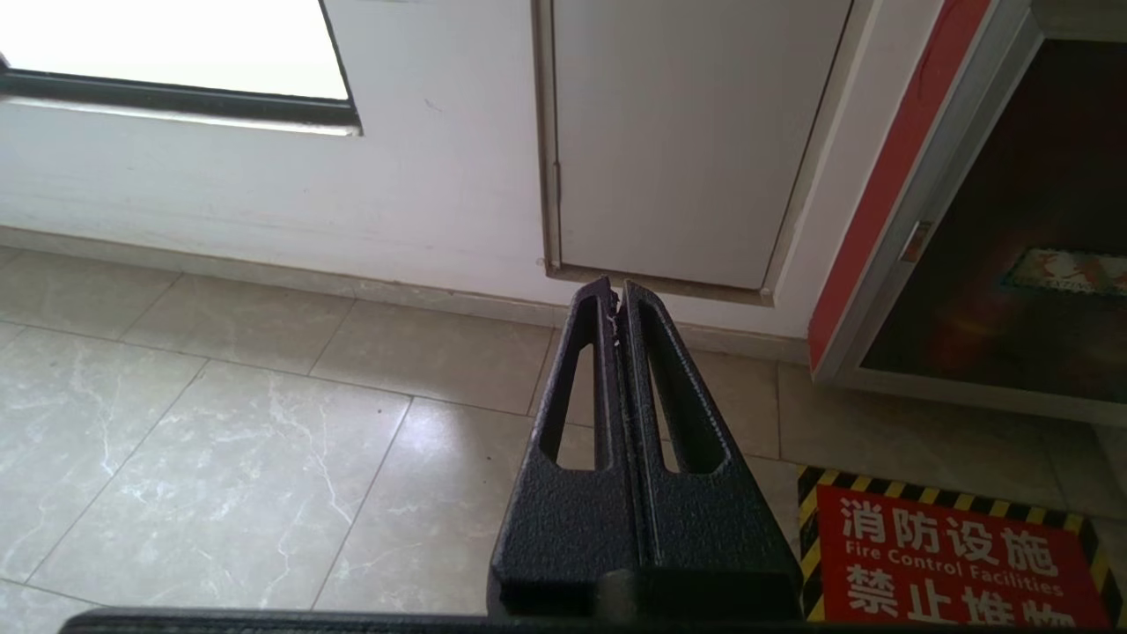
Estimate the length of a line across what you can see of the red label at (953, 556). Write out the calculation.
True size ≈ 52.0 cm
Opposite edges: (822, 553), (1085, 559)
Size in pixels = √((1085 - 822)² + (559 - 553)²) = 263 px
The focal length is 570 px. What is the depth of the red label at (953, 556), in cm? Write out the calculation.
Distance = focal length · true size / size in pixels = 570 · 52.0 / 263 = 112.7 cm
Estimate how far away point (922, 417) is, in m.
1.338
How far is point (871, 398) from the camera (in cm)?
137.5
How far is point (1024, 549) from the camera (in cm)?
113.9
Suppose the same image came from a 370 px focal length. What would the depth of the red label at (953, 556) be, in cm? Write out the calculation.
Distance = focal length · true size / size in pixels = 370 · 52.0 / 263 = 73.2 cm
